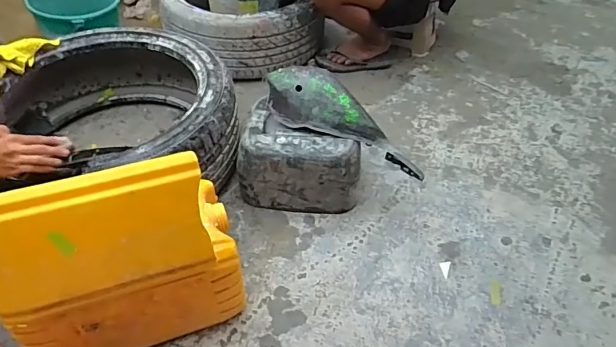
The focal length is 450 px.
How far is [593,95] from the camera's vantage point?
62.95 inches

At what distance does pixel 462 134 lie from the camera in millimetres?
1423

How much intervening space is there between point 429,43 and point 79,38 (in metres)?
1.24

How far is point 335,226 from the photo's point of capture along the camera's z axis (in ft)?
3.82

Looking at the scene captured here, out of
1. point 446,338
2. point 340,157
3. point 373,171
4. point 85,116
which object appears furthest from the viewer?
point 85,116

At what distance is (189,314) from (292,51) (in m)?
1.04

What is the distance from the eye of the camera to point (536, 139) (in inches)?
56.16

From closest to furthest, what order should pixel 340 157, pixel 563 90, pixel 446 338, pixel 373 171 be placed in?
pixel 446 338 → pixel 340 157 → pixel 373 171 → pixel 563 90

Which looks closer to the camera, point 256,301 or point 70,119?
point 256,301

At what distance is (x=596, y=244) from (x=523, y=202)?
19.4 centimetres

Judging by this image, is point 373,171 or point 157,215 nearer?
point 157,215

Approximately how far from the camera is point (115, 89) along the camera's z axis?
4.940 ft

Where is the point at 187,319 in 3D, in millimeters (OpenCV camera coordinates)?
(-237, 287, 884)

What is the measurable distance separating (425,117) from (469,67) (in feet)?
1.28

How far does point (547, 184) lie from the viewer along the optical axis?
127.2cm

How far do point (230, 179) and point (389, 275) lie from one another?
50.0 cm

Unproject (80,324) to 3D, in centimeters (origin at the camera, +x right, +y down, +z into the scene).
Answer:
(-39.1, 25.9, 77.3)

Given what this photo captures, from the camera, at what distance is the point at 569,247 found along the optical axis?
112.2 cm

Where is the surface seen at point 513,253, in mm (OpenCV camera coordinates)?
(504, 196, 1104)

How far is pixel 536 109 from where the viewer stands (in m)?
1.54

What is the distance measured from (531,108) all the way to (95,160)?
137.2cm

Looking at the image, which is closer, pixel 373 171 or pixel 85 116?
pixel 373 171

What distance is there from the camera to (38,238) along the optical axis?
649 millimetres
